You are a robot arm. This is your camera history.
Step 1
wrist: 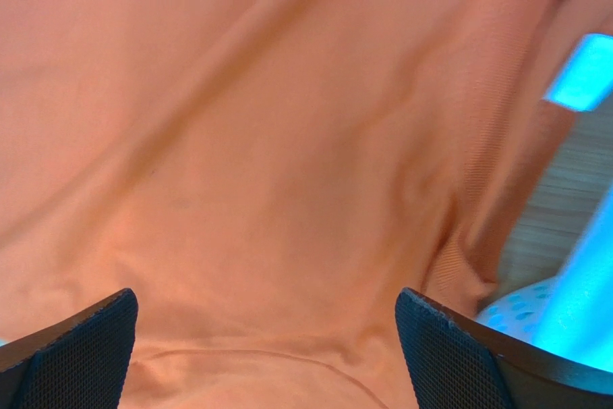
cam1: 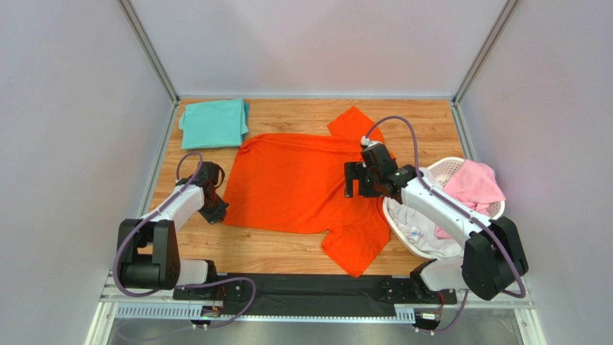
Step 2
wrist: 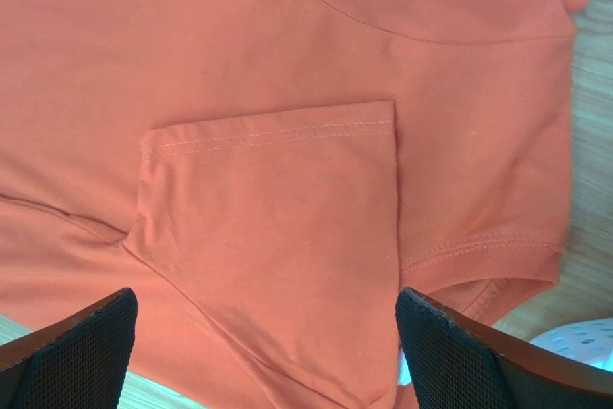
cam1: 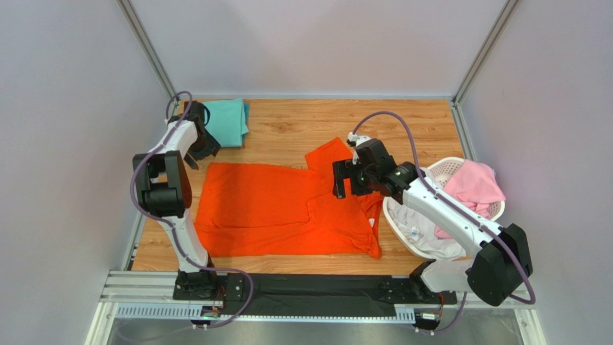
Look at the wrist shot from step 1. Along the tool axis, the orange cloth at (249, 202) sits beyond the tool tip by 8.1cm.
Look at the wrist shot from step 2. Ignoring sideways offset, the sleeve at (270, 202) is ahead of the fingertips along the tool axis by 11.2cm.
